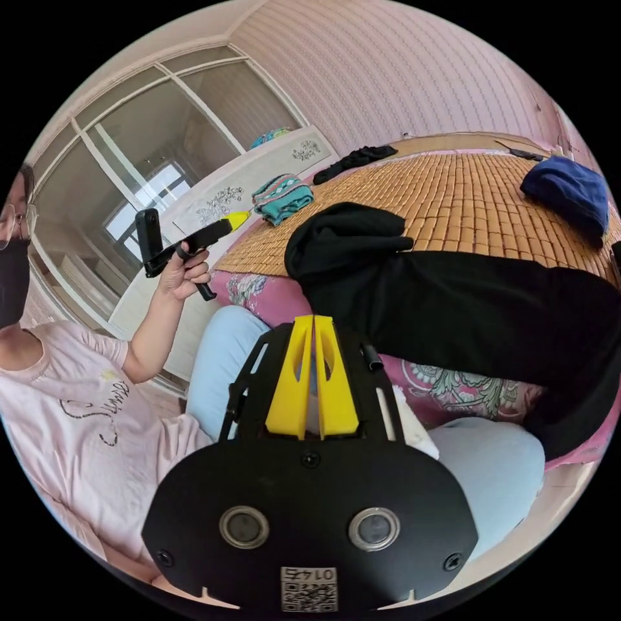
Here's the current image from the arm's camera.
Checking the spot at pixel (215, 323) against the spot at pixel (316, 236), the one with less depth is the spot at pixel (316, 236).
The depth of the spot at pixel (233, 194) is 100.7 centimeters.
The distance from the camera to the spot at pixel (299, 160) is 122.6 centimeters.
